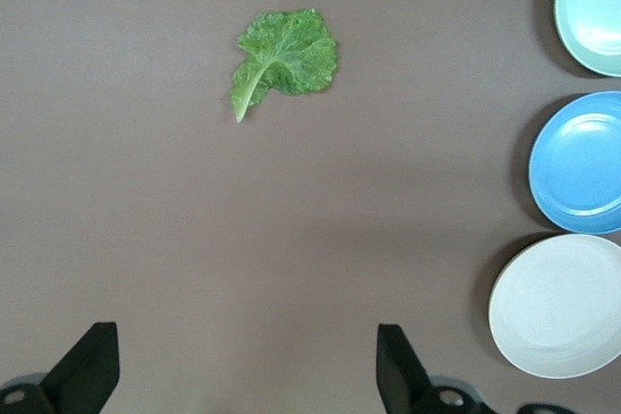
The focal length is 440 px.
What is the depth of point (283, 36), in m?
0.575
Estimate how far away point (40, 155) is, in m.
0.612
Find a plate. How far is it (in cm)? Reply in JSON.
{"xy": [562, 297], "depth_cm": 63.9}
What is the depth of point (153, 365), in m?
0.669
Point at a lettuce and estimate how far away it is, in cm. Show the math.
Position in the image: (287, 44)
Opposite edges: (234, 74), (330, 36)
Size in the image = sqrt((330 - 234)**2 + (74 - 36)**2) = 103 px
True size ~ 13.5 cm
Distance from the camera = focal length * true size / size in the image = 440 * 13.5 / 103 = 57.7 cm
